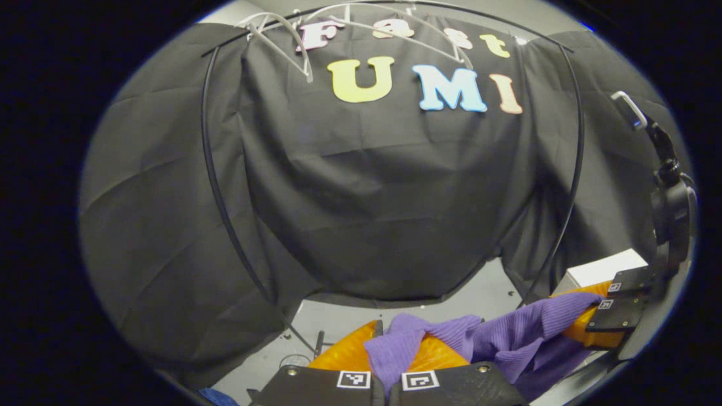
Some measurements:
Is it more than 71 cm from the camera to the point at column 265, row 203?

Yes

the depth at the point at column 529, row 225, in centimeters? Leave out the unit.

94.2

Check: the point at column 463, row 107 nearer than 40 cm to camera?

No

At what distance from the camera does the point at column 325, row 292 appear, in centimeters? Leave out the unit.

106.0

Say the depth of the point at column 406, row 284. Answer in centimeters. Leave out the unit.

100.7

